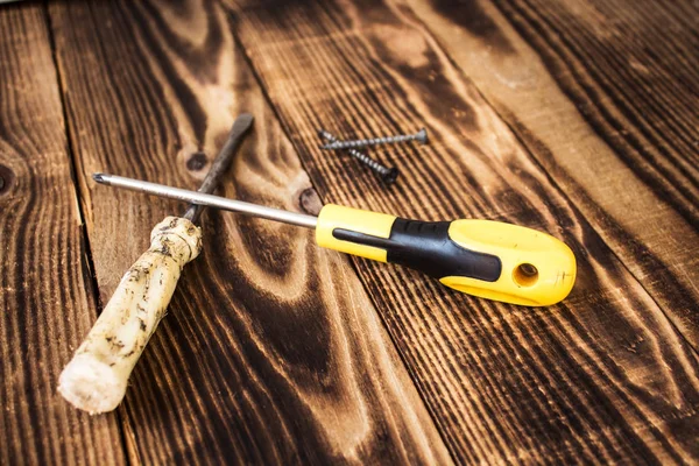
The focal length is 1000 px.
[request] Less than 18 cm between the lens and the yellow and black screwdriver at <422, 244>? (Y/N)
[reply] N
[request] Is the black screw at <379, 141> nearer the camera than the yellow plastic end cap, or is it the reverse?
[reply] I'd say the yellow plastic end cap.
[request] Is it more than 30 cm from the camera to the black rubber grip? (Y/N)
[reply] Y
